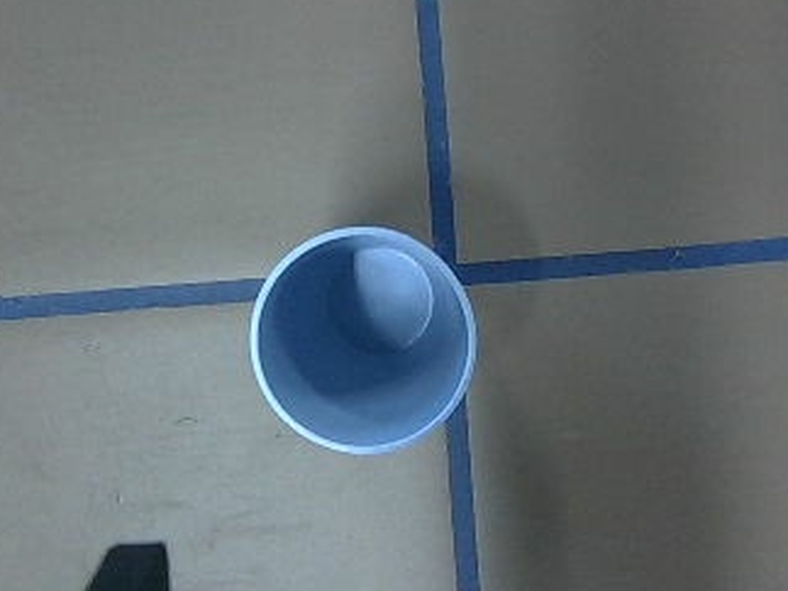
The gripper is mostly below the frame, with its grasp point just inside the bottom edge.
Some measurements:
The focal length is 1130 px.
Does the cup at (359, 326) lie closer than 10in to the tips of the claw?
Nope
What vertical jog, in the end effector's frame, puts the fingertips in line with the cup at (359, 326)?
Down by 2.0in
